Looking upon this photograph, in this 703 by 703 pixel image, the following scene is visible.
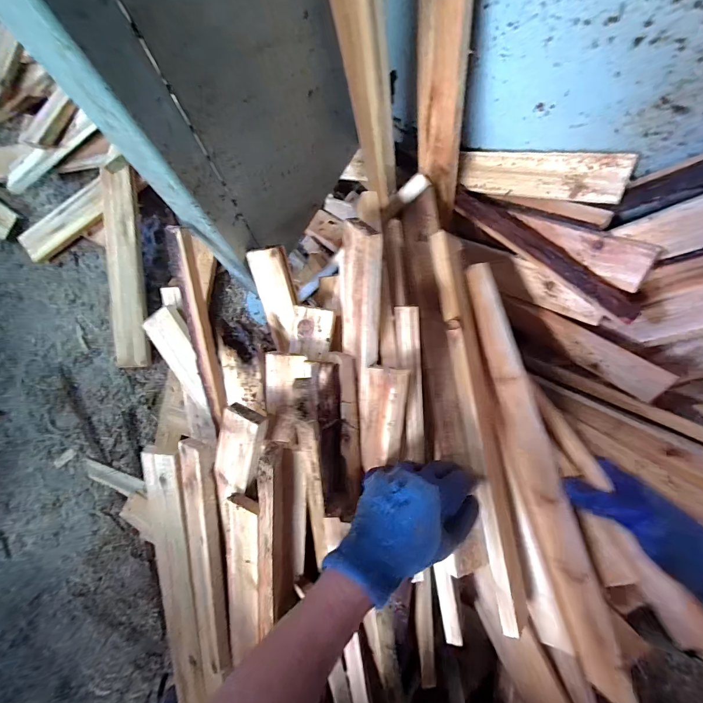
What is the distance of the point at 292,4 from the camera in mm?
296

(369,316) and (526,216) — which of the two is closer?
(369,316)

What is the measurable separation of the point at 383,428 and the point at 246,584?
24.8 centimetres

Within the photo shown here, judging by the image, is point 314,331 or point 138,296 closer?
point 314,331

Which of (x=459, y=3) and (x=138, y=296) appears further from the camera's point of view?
(x=138, y=296)

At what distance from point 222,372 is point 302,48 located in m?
0.35

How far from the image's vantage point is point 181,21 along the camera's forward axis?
221 millimetres

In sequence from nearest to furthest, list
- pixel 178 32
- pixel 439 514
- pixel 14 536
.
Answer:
1. pixel 178 32
2. pixel 439 514
3. pixel 14 536

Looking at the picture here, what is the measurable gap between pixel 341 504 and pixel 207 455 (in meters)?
0.17

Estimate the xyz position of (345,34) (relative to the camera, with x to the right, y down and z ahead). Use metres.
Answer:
(-0.006, -0.279, 0.314)

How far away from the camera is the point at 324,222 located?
643mm

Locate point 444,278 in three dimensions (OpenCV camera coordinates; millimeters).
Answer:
(111, -87, 417)

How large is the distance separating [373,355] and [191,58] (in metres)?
0.28

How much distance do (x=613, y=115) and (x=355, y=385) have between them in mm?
415

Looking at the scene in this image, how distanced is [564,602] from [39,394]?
33.93 inches

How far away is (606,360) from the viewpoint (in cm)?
45.4

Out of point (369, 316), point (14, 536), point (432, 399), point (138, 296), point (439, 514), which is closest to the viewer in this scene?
point (439, 514)

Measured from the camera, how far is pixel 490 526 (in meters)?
0.39

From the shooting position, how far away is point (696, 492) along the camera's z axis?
0.45 meters

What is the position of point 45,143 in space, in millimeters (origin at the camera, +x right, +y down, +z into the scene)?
(-499, -337, 561)

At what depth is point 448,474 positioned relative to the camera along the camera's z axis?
1.094ft

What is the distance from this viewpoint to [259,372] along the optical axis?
1.411 ft

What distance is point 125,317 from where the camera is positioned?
0.64m
